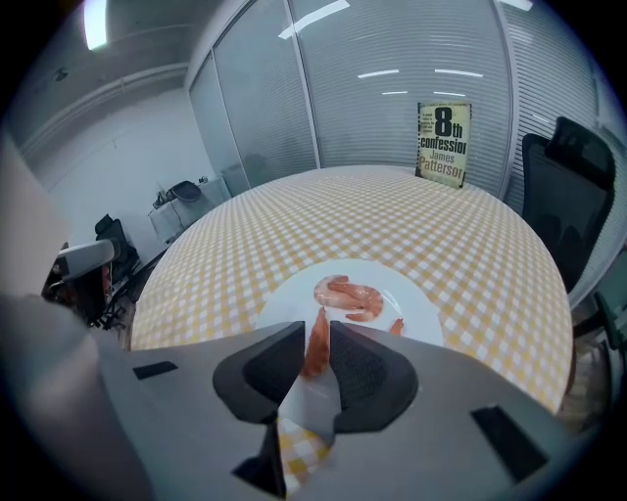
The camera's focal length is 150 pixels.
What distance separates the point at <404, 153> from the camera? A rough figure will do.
0.61 m
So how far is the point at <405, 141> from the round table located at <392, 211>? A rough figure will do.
0.64 m
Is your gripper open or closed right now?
It is nearly closed, with a small orange-pink item between its fingertips.
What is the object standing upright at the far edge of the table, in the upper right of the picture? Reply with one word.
Book
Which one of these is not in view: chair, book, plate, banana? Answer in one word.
Banana
